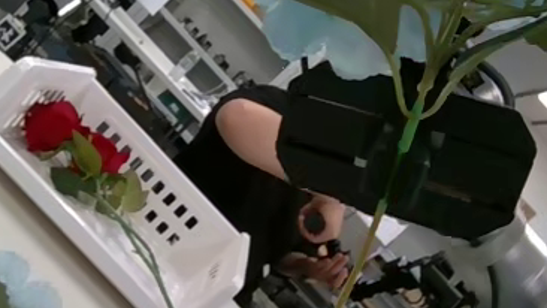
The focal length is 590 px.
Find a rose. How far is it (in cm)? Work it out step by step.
Location: (42, 126)
Endpoints: (25, 130), (80, 122)
Size in the image = sqrt((80 - 25)**2 + (130 - 122)**2) = 56 px
Real size ~ 7.0 cm
Distance = focal length * real size / size in the image = 590 * 7.0 / 56 = 73.8 cm
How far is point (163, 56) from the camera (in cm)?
330.9
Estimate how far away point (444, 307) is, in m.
1.025
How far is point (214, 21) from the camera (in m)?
5.957
